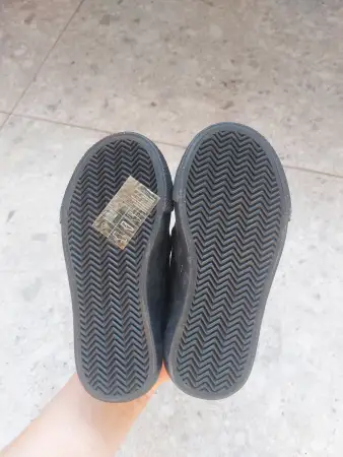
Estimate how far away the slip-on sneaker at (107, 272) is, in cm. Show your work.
Edge pixels: (115, 133), (115, 402)
Physical span across the view ≈ 24.6 cm
Span in pixels = 402 − 133 = 269 px
Focal length ≈ 320 px
Depth = focal length × physical span / span in pixels = 320 × 24.6 / 269 = 29.3 cm
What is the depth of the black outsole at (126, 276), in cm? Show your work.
Edge pixels: (118, 132), (118, 401)
Physical span across the view ≈ 24.6 cm
Span in pixels = 401 − 132 = 269 px
Depth = focal length × physical span / span in pixels = 320 × 24.6 / 269 = 29.3 cm
